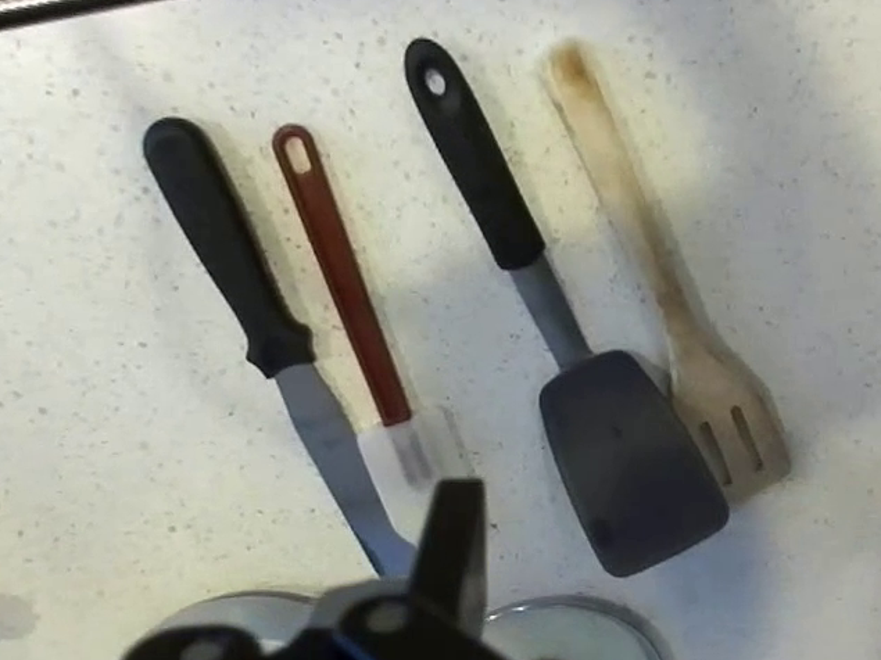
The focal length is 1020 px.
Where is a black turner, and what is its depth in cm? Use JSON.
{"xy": [645, 494], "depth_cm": 54.8}
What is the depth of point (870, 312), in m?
0.59
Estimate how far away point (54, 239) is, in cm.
48.7
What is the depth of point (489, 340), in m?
0.54
